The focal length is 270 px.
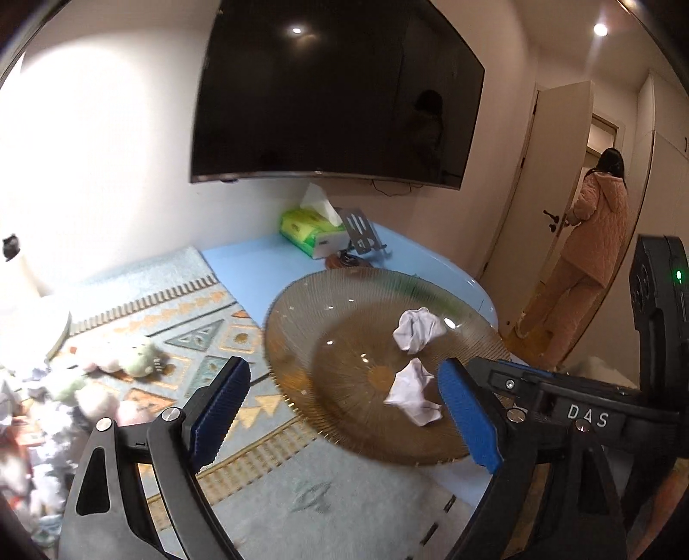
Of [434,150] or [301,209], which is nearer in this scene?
[301,209]

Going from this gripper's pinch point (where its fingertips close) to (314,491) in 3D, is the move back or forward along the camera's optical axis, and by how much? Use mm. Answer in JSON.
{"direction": "forward", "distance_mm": 39}

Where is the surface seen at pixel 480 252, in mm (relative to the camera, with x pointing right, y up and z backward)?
(1166, 297, -1995)

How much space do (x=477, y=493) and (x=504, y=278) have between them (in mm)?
2399

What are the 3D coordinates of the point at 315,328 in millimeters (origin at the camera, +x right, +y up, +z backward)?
(-31, -47, -305)

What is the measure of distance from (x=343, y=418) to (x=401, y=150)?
1.917 feet

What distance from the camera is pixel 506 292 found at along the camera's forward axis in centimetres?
212.7

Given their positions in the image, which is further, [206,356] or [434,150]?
[434,150]

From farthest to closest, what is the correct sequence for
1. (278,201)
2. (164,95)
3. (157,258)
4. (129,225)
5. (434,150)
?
(434,150)
(278,201)
(157,258)
(129,225)
(164,95)

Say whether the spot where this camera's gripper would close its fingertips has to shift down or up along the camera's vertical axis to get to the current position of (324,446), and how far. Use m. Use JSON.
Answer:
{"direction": "down", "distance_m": 0.110}

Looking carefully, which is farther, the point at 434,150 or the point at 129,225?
the point at 434,150

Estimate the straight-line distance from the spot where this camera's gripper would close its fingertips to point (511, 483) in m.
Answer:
0.099

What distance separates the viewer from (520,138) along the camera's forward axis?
1519mm

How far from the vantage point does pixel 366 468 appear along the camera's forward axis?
0.196 metres

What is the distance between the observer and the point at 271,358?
0.206 meters

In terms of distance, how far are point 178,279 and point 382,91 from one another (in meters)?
0.526

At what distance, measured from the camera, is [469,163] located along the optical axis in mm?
1077

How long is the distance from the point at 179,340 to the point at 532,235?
96.26 inches

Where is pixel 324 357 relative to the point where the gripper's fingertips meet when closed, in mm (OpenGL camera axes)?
(-20, -46, -169)

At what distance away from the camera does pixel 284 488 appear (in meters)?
0.168

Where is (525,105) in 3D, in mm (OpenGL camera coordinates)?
(1418, 1406, -1307)

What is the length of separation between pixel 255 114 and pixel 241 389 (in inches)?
14.19

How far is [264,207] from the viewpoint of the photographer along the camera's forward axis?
0.516 meters

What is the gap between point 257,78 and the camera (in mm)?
269

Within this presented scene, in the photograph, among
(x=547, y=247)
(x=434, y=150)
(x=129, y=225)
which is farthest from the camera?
(x=547, y=247)

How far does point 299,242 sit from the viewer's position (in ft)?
1.728

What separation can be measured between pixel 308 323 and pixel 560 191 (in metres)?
2.336
